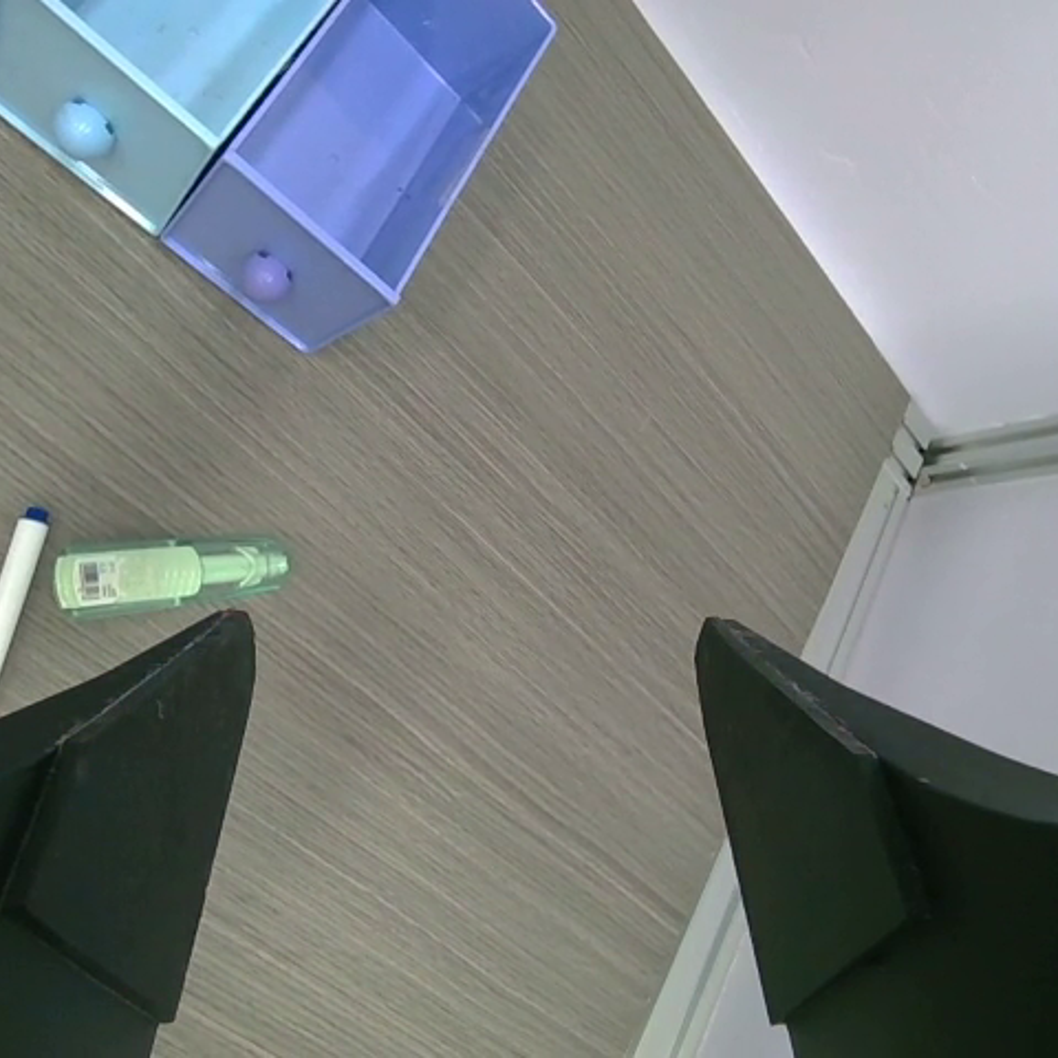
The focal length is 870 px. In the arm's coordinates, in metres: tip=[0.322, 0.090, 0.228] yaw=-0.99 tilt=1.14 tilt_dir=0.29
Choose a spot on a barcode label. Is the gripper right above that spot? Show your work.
Barcode label: at (95, 574)
Going straight down, the gripper lands at: (174, 658)
Error right in the image ≈ -0.033 m
Error up in the image ≈ 0.029 m
Image right, in the arm's axes = (cos(yaw), sin(yaw)) = (cos(-0.99), sin(-0.99)) = (0.549, -0.836)
Image up, in the arm's axes = (-sin(yaw), cos(yaw)) = (0.836, 0.549)
Move = error right × image right + error up × image up = -0.033 × (0.549, -0.836) + 0.029 × (0.836, 0.549) = (0.006, 0.044) m
Target = tip + move = (0.322, 0.090) + (0.006, 0.044) = (0.328, 0.134) m
Length of the move = √(0.006² + 0.044²) = 0.044 m
Lined up (within 0.02 m)? 0.044 ≥ 0.02, so no
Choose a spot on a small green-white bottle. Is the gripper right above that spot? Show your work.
Small green-white bottle: at (148, 574)
Going straight down, the gripper lands at: (174, 658)
Error right in the image ≈ -0.015 m
Error up in the image ≈ 0.030 m
Image right, in the arm's axes = (cos(yaw), sin(yaw)) = (cos(-0.99), sin(-0.99)) = (0.549, -0.836)
Image up, in the arm's axes = (-sin(yaw), cos(yaw)) = (0.836, 0.549)
Move = error right × image right + error up × image up = -0.015 × (0.549, -0.836) + 0.030 × (0.836, 0.549) = (0.017, 0.029) m
Target = tip + move = (0.322, 0.090) + (0.017, 0.029) = (0.339, 0.119) m
Length of the move = √(0.017² + 0.029²) = 0.034 m
Lined up (within 0.02 m)? 0.034 ≥ 0.02, so no
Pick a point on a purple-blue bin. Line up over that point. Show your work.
Purple-blue bin: at (444, 67)
Going straight down, the gripper lands at: (174, 658)
Error right in the image ≈ 0.096 m
Error up in the image ≈ 0.280 m
Image right, in the arm's axes = (cos(yaw), sin(yaw)) = (cos(-0.99), sin(-0.99)) = (0.549, -0.836)
Image up, in the arm's axes = (-sin(yaw), cos(yaw)) = (0.836, 0.549)
Move = error right × image right + error up × image up = 0.096 × (0.549, -0.836) + 0.280 × (0.836, 0.549) = (0.287, 0.073) m
Target = tip + move = (0.322, 0.090) + (0.287, 0.073) = (0.609, 0.163) m
Length of the move = √(0.287² + 0.073²) = 0.296 m
Lined up before moving (within 0.02 m)? 0.296 ≥ 0.02, so no
